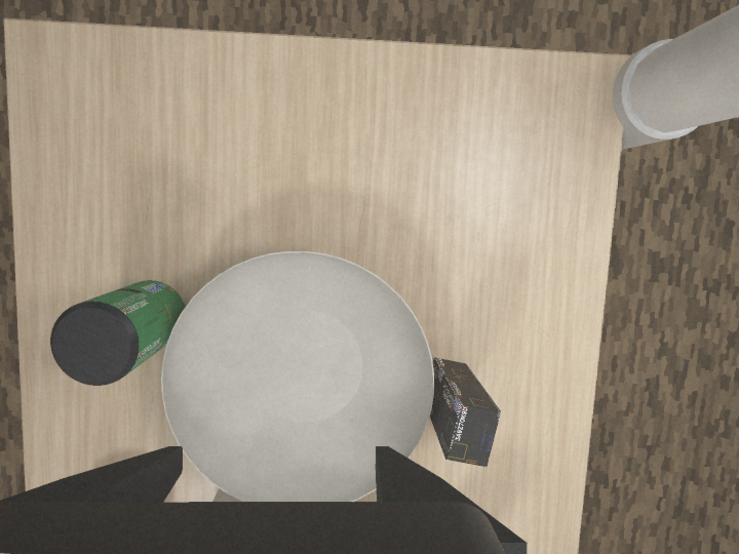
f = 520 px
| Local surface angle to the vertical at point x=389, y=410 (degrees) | 55 |
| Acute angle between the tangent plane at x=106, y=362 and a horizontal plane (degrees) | 0 |
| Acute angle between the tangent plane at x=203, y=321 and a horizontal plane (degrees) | 43 |
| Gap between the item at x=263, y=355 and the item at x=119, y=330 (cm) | 0.4 |
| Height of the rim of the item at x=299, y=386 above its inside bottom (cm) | 5.7 |
